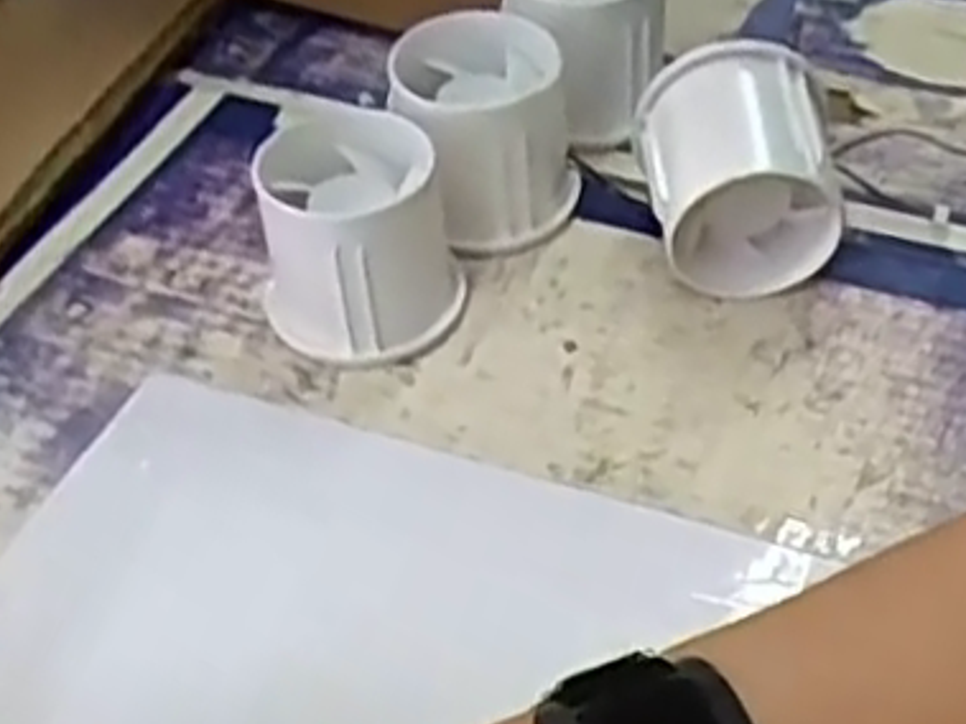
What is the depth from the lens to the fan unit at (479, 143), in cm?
46.4
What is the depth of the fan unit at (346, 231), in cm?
43.3
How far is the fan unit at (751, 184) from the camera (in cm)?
44.5
